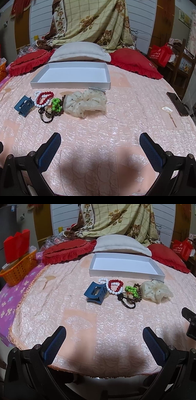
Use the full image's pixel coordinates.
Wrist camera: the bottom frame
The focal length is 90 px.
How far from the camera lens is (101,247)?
1.699 feet

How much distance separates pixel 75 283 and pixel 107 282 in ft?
0.40

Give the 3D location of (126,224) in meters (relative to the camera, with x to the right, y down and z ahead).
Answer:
(0.287, -0.829, 0.689)

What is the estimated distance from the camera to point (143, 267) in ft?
1.38

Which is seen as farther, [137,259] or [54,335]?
[137,259]

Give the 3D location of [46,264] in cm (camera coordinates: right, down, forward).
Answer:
(-35.0, -24.7, 51.8)

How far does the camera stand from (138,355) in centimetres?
16.7

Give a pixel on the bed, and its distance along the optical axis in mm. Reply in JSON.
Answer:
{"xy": [78, 318], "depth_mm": 242}

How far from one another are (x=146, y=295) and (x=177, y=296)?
0.17 m

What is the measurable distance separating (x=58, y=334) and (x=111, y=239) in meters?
0.64

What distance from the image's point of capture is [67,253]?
0.46 metres

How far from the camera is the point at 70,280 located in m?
0.36

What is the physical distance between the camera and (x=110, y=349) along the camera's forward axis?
7.20 inches

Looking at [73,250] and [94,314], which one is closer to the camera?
[94,314]

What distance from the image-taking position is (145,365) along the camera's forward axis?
14.8 cm

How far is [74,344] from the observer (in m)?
0.19

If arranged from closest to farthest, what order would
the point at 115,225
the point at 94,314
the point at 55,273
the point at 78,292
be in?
the point at 94,314 → the point at 78,292 → the point at 55,273 → the point at 115,225

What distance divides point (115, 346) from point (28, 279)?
55.9 cm
